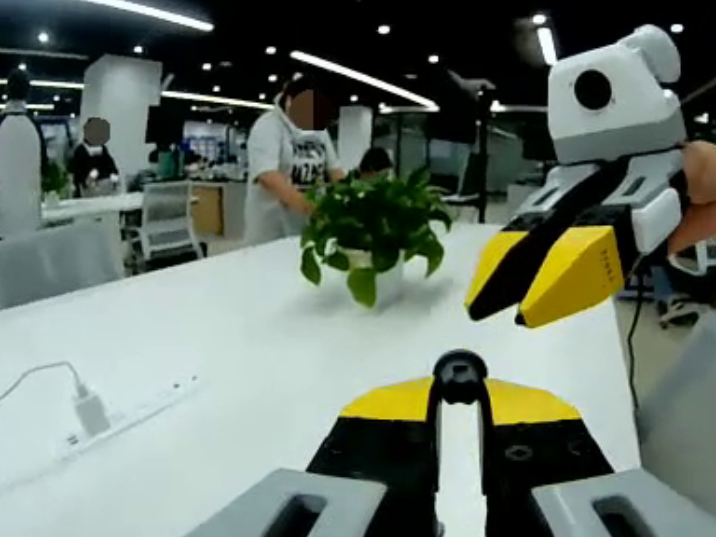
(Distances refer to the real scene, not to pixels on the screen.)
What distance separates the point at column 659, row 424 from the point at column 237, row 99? 658.0 centimeters
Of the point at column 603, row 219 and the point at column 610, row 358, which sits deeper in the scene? the point at column 610, row 358
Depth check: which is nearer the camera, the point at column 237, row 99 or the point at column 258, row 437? the point at column 258, row 437
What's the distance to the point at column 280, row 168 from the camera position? 159.5 centimeters
